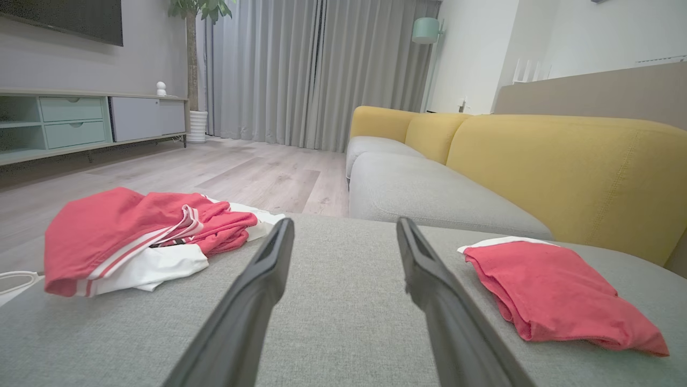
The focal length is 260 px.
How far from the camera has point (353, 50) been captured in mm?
3453

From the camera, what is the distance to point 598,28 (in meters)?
1.332

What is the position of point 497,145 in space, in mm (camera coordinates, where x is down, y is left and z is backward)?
(-272, -703, -1186)

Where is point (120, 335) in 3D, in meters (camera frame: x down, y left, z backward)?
(0.114, 0.195, -0.220)

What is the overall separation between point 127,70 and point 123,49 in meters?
0.170

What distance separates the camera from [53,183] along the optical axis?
1433mm

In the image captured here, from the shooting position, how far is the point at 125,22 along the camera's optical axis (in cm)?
214.7

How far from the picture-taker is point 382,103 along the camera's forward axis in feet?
11.977

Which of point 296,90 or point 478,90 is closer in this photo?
point 478,90

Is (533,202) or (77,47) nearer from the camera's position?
(533,202)

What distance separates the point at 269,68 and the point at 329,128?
3.660 ft

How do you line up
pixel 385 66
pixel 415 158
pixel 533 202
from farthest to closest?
pixel 385 66 > pixel 415 158 > pixel 533 202

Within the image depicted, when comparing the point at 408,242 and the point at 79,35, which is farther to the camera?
the point at 79,35

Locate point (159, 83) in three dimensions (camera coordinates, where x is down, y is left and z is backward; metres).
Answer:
(-1.202, 1.824, -2.533)

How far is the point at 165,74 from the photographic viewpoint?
8.992 feet

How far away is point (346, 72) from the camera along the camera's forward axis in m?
3.541

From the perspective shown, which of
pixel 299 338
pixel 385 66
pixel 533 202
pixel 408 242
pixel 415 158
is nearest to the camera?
pixel 408 242

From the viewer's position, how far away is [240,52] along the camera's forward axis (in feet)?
11.322

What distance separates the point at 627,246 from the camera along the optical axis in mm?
684

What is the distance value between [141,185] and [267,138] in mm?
2386

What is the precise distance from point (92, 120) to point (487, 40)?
9.487 feet

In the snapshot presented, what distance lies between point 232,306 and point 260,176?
7.057 ft

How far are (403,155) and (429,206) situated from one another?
93.6 cm
